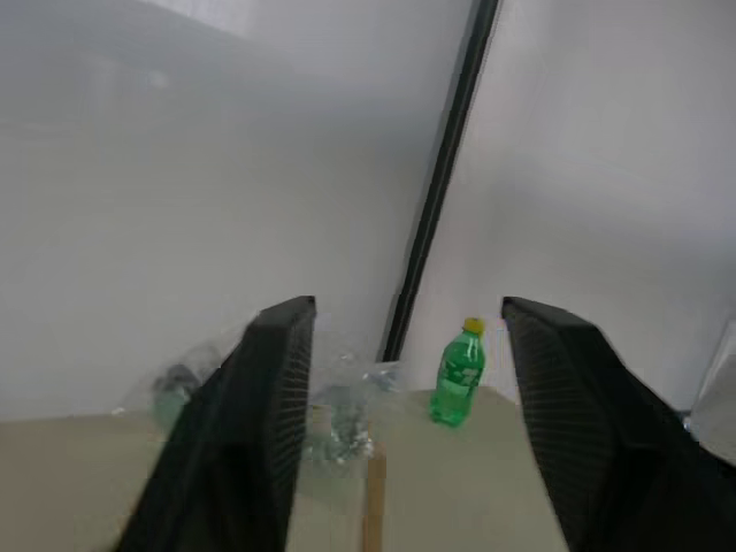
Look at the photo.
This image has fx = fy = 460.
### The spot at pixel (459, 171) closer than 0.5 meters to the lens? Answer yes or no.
no

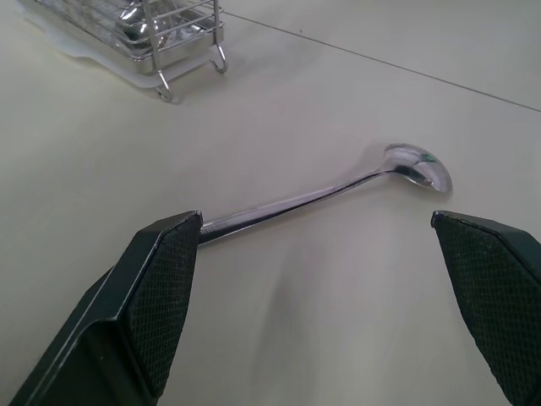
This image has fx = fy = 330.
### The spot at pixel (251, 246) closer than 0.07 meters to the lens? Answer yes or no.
no

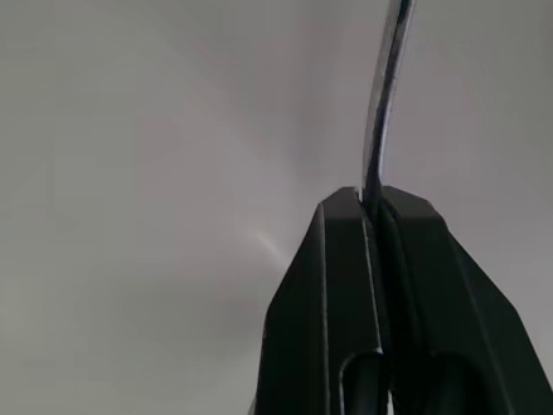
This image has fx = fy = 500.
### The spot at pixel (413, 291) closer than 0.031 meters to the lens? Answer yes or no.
no

